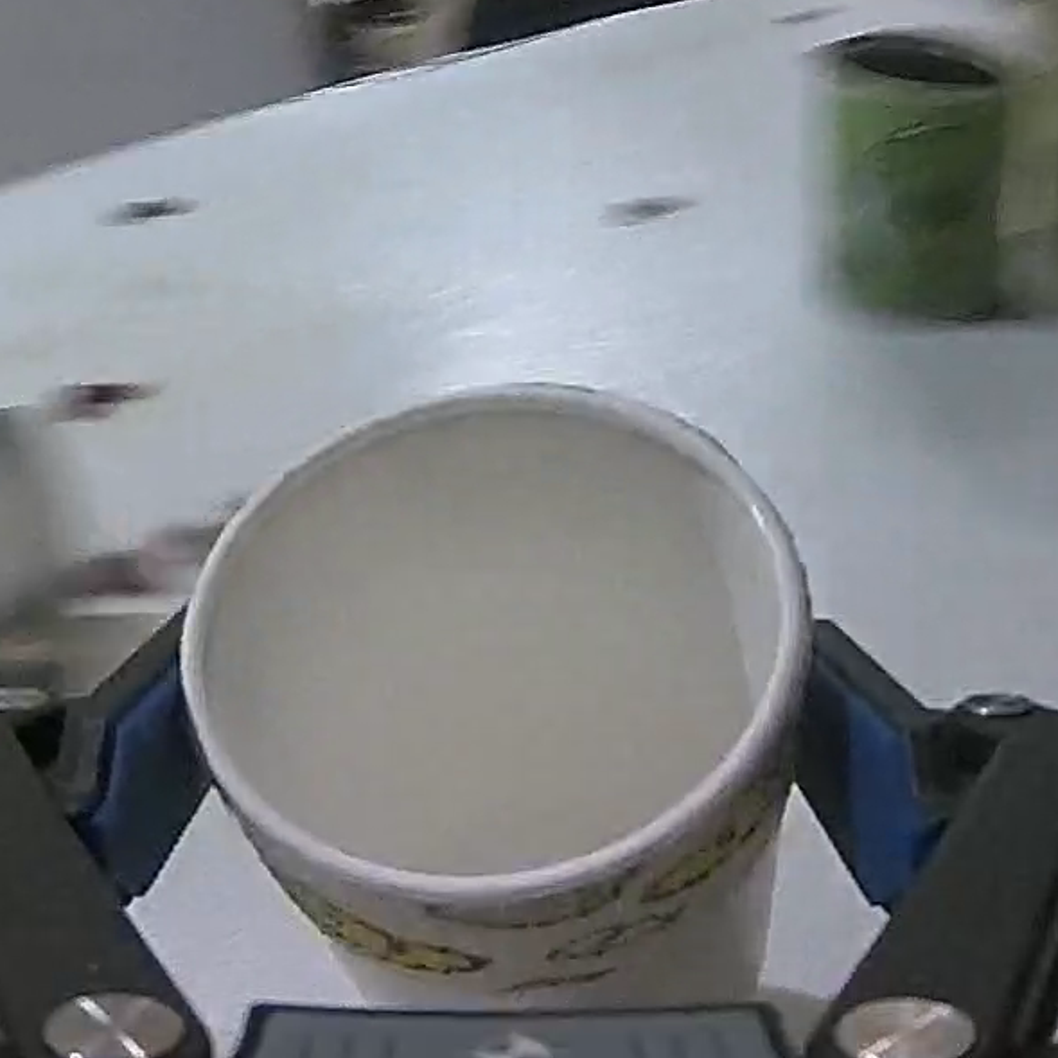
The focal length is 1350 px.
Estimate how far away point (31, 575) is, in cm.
30.8
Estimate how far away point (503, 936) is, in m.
0.110
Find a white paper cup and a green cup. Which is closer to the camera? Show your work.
White paper cup: at (487, 577), depth ~ 13.6 cm
Green cup: at (916, 99), depth ~ 40.6 cm
Compare the depths: 13.6 < 40.6
Closer: white paper cup
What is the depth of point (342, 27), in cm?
138.4
